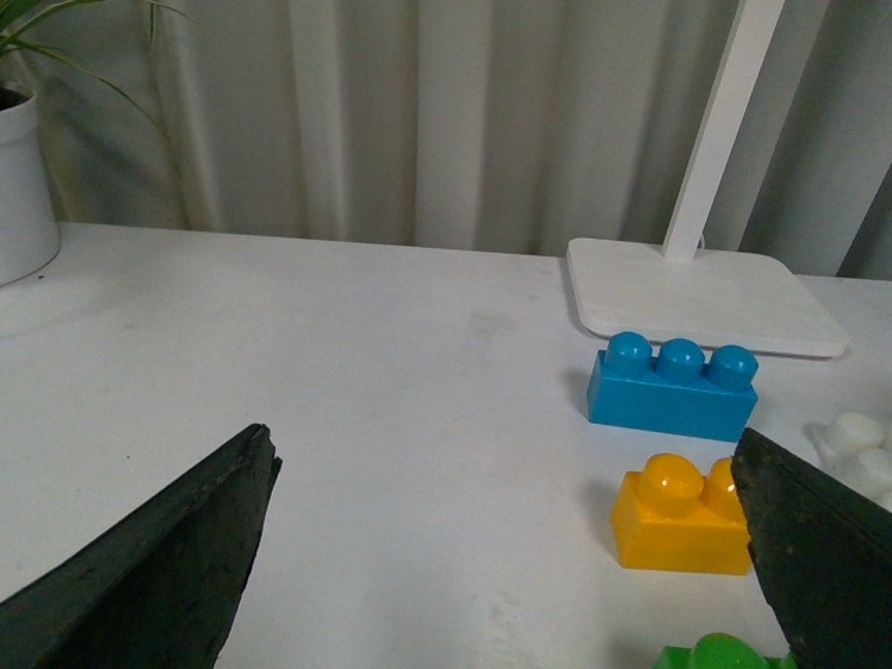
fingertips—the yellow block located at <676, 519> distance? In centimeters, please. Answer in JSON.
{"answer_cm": 19.1}
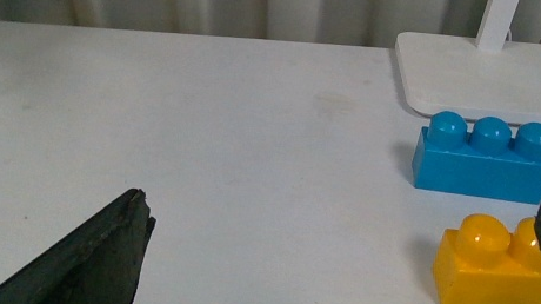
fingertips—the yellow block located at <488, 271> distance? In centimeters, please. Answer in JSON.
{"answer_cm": 19.1}
